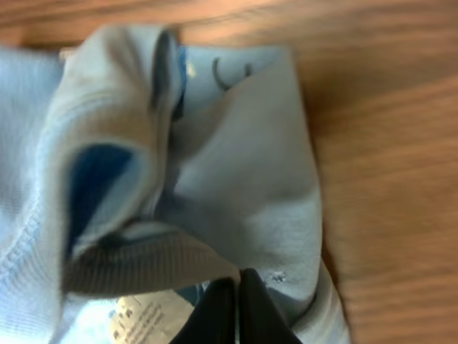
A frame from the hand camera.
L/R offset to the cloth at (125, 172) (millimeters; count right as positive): -42
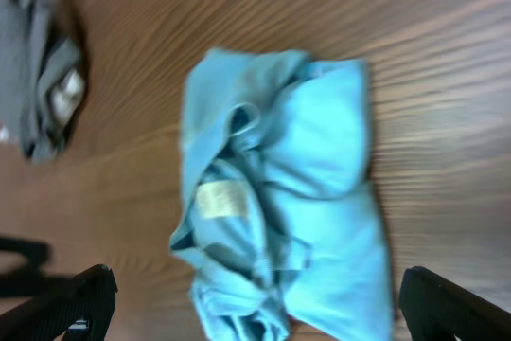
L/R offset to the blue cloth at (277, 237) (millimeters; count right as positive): +14
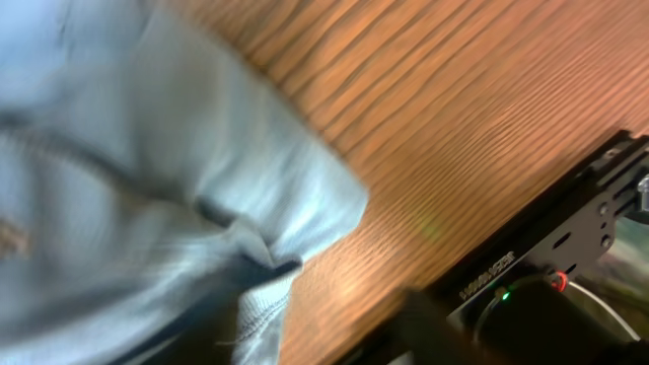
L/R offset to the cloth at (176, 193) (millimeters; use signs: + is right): -63
